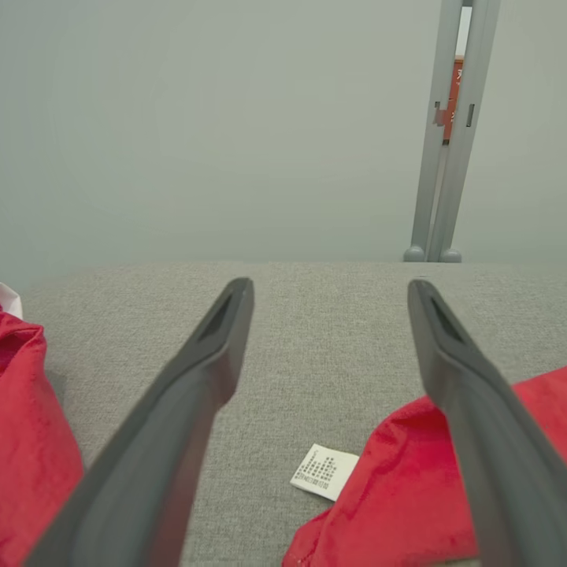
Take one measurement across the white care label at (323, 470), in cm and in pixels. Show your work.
Actual span ≈ 2.4 cm
Endpoints: (313, 492), (334, 450)
Apparent span = sqrt((334 - 313)^2 + (492 - 450)^2) = 47 px
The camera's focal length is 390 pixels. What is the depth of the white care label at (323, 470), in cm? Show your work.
Depth = focal length * actual span / apparent span = 390 * 2.4 / 47 = 19.9 cm
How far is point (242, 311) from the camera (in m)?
0.09
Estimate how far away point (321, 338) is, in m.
0.30
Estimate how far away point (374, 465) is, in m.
0.20
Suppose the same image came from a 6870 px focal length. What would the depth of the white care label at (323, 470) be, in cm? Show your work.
Depth = focal length * actual span / apparent span = 6870 * 2.4 / 47 = 350.8 cm
